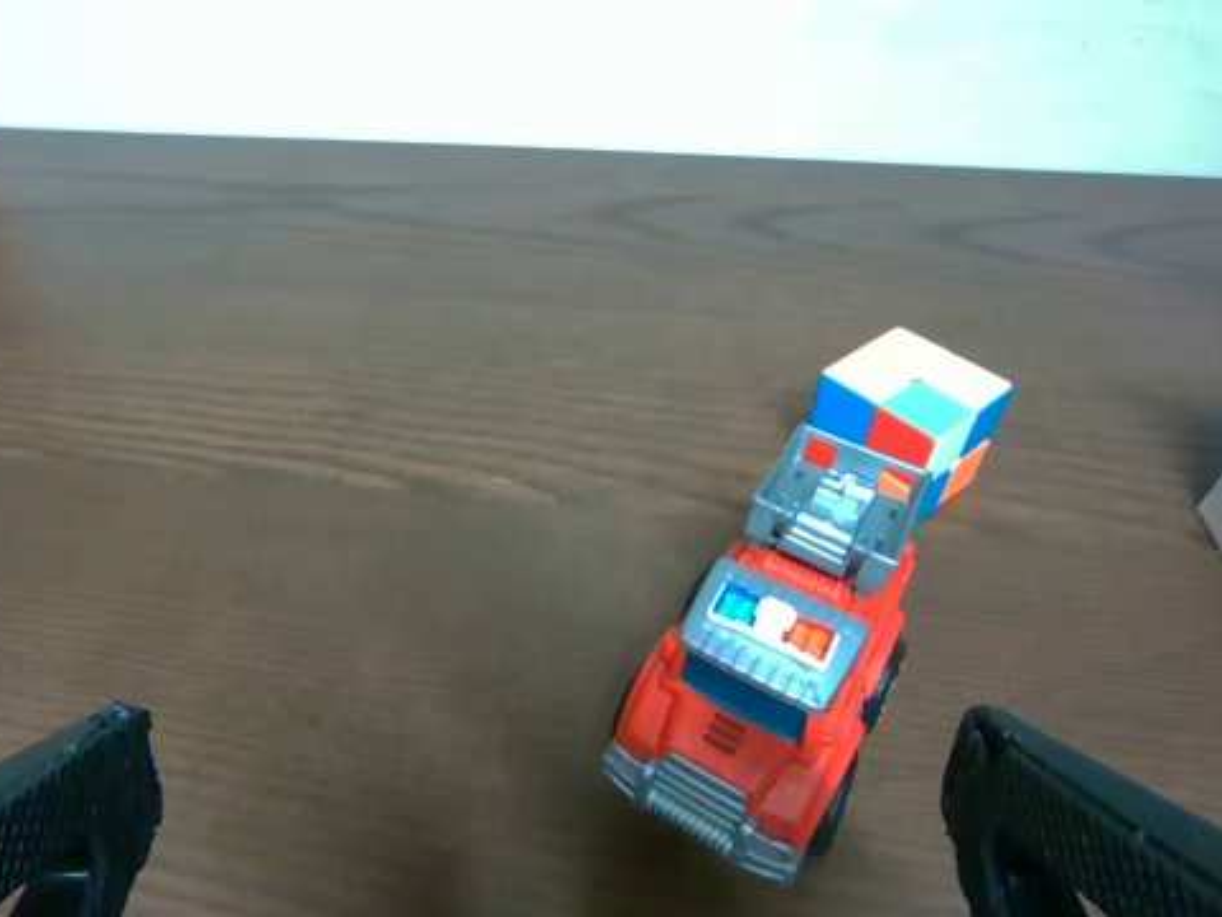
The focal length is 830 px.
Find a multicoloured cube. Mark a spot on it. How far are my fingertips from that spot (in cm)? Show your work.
Where the fingertips would meet: pixel (530, 753), depth ≈ 9.5 cm
Multicoloured cube: pixel (907, 398), depth ≈ 29.4 cm
Forward = object depth − fingertip depth = 29.4 − 9.5 = 19.9 cm
Right of the fingertips ≈ 13.3 cm
Down from the fingertips ≈ -5.6 cm
Straight-line distance = √(forward² + right² + down²) = √(19.9² + 13.3² + (-5.6)²) = 24.6 cm
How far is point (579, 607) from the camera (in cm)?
29.1
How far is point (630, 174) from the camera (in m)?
0.556
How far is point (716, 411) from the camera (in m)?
0.368
